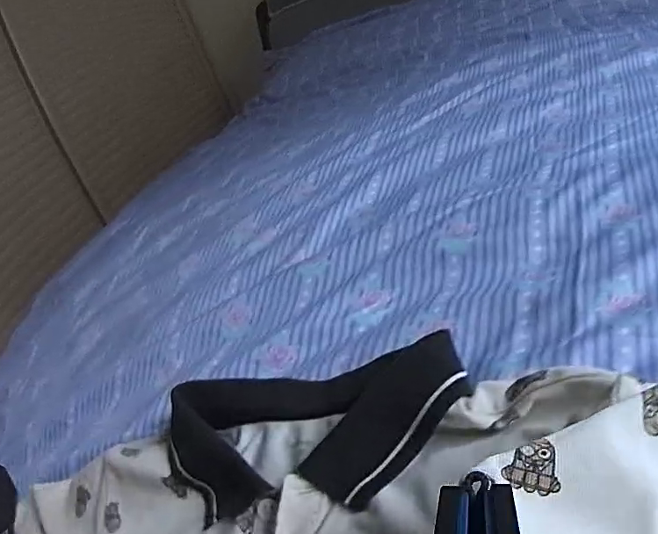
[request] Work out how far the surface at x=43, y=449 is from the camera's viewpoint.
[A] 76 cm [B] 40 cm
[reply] B
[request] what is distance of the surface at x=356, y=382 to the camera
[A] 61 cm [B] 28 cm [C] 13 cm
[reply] B
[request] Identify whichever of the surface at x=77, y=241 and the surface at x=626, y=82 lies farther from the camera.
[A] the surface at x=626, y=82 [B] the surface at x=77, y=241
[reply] B
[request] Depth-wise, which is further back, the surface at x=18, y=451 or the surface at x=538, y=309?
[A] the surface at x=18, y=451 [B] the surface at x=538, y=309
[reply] A
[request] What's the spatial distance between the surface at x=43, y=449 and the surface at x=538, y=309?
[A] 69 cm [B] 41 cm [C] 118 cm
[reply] B
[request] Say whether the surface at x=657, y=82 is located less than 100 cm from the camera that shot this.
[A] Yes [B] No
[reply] A
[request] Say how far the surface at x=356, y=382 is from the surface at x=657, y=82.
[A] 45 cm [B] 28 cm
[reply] A
